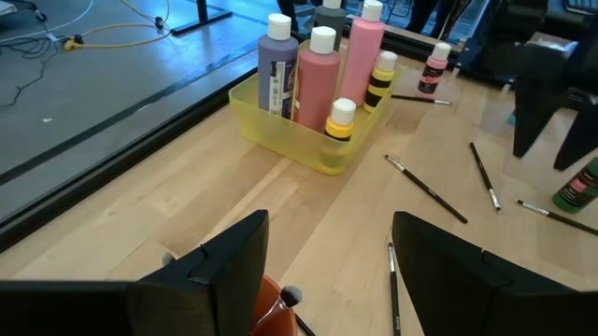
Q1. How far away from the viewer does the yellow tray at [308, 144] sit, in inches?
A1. 15.0in

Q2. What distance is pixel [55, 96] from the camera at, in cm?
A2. 183.9cm

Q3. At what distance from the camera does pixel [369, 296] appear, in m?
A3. 0.295m

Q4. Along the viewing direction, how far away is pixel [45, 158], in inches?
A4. 58.2in

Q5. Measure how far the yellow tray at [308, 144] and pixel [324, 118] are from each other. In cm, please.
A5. 4.4cm

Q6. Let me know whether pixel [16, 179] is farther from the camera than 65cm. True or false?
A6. true

